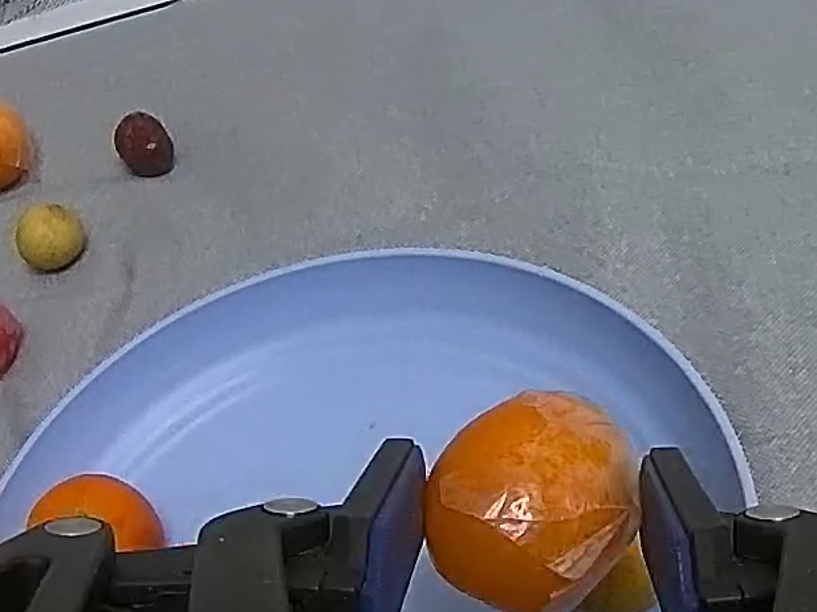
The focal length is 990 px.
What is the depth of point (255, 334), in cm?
28.1
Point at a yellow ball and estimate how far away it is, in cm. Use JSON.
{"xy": [52, 235], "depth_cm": 34.3}
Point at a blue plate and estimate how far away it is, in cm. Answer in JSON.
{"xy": [273, 384], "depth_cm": 27.8}
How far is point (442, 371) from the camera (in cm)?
27.3
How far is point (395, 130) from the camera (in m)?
0.371
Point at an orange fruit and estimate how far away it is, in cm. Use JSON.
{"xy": [531, 497], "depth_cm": 13.5}
